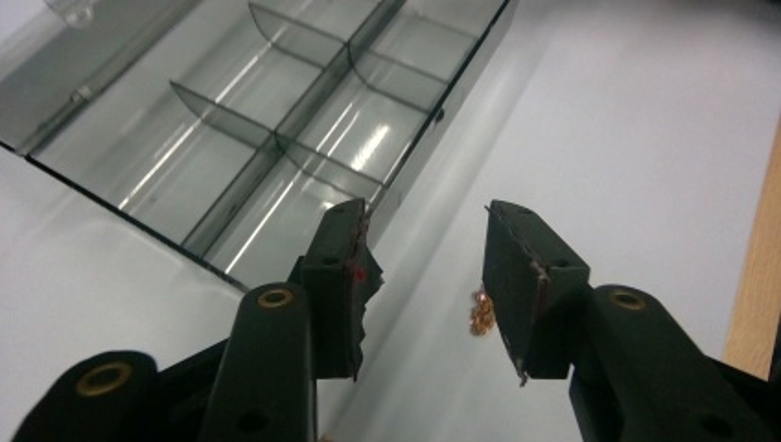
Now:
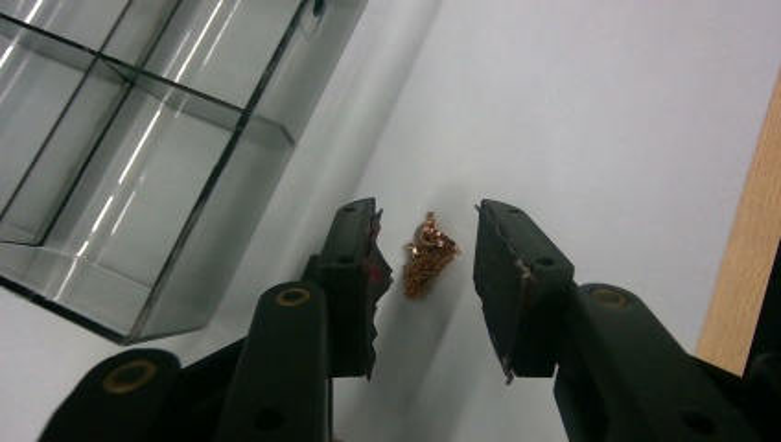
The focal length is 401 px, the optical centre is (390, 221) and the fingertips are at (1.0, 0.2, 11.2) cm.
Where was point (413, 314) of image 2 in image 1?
[474, 347]
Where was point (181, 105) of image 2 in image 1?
[315, 173]
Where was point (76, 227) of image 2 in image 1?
[219, 251]
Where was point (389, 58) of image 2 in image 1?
[468, 154]
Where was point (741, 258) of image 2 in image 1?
[746, 339]
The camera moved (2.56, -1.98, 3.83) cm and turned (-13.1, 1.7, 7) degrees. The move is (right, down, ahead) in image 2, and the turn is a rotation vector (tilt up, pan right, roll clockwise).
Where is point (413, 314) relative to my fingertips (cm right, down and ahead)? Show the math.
Match in image 1: (474, 347)
Lens distortion: small
Without the rotation = (474, 347) rotated by (13.1, -1.7, -7) degrees = (467, 241)
Disparity in y = 241 - 314 = -73 px
Pixels from centre = 241 - 221 = 20 px
Depth = (focal length * move down - pixels from centre * move ahead) / disparity = (401 * (-1.98) - 20 * 3.83) / (-73) = (-793.98 - 76.6) / (-73) = -870.58 / (-73) = 11.9 cm
Right of the camera = (x - centre x) * depth / focal length = (413 - 390) * 11.9 / 401 = 0.7 cm
Down from the camera = (y - centre y) * depth / focal length = (314 - 221) * 11.9 / 401 = 2.8 cm
Offset = (right, down, depth) - fingertips = (0.7, 2.8, 11.9) - (1.0, 0.2, 11.2) = (-0.3, 2.6, 0.7) cm
Would closing now pinch that exact spot? no
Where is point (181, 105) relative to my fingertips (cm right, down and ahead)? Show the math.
Match in image 1: (315, 173)
Lens distortion: small
Without the rotation = (315, 173) rotated by (13.1, -1.7, -7) degrees = (287, 86)
Disparity in x = 287 - 181 = 106 px
Pixels from centre = 287 - 390 = -103 px
Depth = (focal length * move right - pixels from centre * move ahead) / disparity = (401 * 2.56 - (-103) * 3.83) / 106 = (1026.56 - (-394.49)) / 106 = 1421.05 / 106 = 13.4 cm
Right of the camera = (x - centre x) * depth / focal length = (181 - 390) * 13.4 / 401 = -7.0 cm
Down from the camera = (y - centre y) * depth / focal length = (105 - 221) * 13.4 / 401 = -3.9 cm
Offset = (right, down, depth) - fingertips = (-7.0, -3.9, 13.4) - (1.0, 0.2, 11.2) = (-8.0, -4.1, 2.2) cm
Would closing now pinch that exact spot? no
